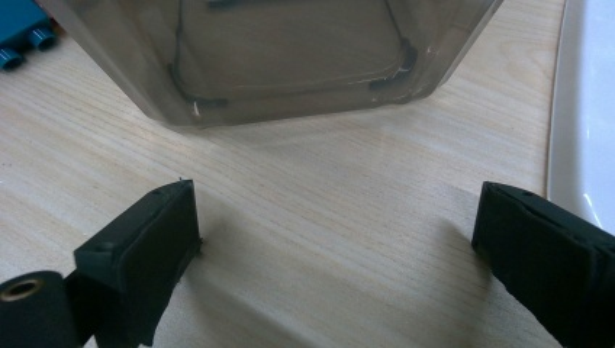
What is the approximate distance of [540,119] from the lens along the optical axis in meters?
0.122

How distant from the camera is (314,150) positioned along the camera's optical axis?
0.381 ft

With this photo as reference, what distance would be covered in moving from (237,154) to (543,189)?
0.108 metres

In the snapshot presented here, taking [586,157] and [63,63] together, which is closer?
[586,157]

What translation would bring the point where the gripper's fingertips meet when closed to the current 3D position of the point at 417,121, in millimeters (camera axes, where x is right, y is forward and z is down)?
(34, 10, -27)

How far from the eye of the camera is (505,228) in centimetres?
7.5

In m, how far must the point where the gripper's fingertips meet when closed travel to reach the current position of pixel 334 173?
0.007

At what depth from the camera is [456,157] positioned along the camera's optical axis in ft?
0.376

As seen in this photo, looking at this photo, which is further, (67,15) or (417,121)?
(417,121)

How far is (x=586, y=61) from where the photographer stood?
12.3 cm

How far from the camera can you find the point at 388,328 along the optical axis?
8.9 cm

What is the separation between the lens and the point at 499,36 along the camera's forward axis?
0.472 ft

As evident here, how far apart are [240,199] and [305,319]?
43 mm

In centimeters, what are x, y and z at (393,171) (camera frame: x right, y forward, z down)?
(3.1, 11.2, -0.1)

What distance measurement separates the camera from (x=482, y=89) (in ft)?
0.425

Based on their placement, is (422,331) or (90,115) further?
(90,115)

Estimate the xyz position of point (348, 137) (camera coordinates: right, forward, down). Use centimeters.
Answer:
(1.6, 11.9, -1.4)

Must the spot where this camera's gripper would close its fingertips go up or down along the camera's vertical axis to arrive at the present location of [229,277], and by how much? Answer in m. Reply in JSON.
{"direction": "down", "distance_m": 0.025}

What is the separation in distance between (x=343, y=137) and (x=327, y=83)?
25 mm

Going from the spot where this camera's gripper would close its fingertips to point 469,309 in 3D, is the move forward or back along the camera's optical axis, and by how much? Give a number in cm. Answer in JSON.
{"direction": "back", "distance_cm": 2.1}

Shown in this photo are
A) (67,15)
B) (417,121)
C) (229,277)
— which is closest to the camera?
(67,15)

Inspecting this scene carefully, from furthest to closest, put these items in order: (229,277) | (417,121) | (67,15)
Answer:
1. (417,121)
2. (229,277)
3. (67,15)

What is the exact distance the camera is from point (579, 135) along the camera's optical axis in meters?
0.107

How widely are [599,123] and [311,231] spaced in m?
0.106

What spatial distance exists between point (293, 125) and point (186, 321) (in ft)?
0.244

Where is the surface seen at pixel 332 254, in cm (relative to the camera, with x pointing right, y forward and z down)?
(0.8, 9.8, 2.5)
